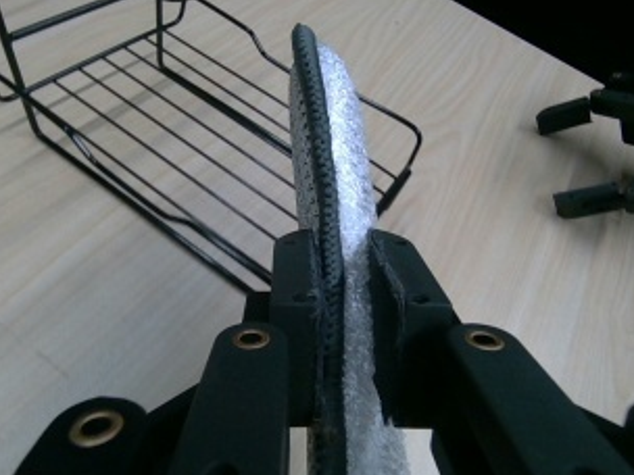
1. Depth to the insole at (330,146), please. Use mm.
117 mm
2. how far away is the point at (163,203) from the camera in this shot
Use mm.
266 mm
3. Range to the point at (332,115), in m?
0.130 m
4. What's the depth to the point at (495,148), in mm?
386 mm
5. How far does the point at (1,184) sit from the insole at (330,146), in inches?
8.7 in
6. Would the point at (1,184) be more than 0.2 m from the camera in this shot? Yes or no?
yes
